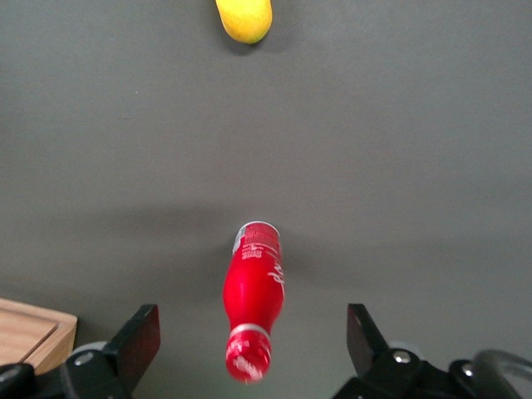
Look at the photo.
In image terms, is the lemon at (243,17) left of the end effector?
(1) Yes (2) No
(1) Yes

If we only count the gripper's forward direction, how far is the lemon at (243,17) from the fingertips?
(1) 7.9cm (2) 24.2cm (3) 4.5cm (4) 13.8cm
(4) 13.8cm

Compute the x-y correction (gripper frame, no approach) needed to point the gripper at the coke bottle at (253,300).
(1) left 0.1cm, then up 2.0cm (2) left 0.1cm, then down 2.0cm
(2) left 0.1cm, then down 2.0cm

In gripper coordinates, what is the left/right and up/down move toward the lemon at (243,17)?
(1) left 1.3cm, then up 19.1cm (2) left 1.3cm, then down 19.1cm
(1) left 1.3cm, then up 19.1cm

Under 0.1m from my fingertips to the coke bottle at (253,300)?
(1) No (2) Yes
(2) Yes

